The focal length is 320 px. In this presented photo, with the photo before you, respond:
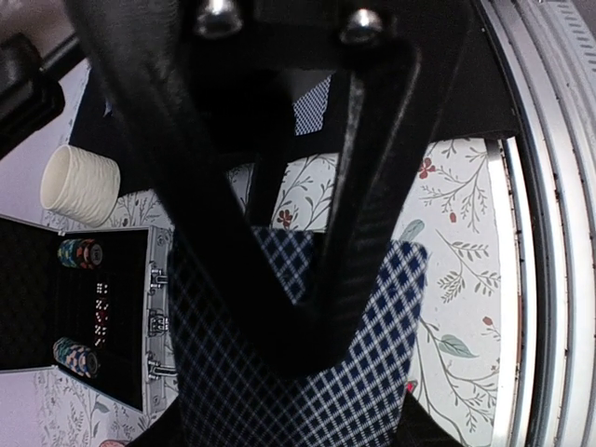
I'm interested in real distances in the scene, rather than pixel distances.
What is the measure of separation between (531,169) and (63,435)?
29.20 inches

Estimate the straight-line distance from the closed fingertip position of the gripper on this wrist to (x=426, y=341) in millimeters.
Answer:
168

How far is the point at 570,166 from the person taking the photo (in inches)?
7.89

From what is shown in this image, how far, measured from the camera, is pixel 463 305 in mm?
216

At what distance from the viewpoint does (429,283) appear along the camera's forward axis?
0.230 m

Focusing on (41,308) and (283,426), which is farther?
(41,308)

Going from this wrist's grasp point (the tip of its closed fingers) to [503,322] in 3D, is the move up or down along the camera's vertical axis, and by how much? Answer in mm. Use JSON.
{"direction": "down", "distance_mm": 29}

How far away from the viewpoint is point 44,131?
487 mm

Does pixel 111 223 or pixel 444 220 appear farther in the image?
pixel 111 223

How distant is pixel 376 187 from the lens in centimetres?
5.1

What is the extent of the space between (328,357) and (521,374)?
0.840 ft

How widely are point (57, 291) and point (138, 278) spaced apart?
0.179m

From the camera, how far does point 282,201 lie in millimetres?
294

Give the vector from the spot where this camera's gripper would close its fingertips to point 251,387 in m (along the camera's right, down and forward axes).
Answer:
(-0.009, -0.018, -0.036)

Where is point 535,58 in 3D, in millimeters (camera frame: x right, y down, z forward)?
(241, -162, 227)

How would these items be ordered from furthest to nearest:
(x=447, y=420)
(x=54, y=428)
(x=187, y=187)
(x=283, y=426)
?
(x=54, y=428), (x=447, y=420), (x=283, y=426), (x=187, y=187)

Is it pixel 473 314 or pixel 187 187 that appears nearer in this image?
pixel 187 187

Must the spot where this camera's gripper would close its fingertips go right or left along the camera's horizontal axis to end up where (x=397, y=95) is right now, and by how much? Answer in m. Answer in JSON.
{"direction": "right", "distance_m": 0.016}

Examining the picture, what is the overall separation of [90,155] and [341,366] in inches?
16.49

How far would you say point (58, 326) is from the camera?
0.340 meters

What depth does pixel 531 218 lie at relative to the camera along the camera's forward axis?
0.737 feet

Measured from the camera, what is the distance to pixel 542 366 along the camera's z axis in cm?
19.2

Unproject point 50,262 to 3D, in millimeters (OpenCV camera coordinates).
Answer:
(-348, 61, 357)

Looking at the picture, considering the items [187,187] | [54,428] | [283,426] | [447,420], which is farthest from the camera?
[54,428]

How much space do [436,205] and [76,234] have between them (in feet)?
1.416

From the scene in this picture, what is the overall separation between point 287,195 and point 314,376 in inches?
9.44

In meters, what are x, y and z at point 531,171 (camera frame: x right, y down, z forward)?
(0.211, -0.043, 0.229)
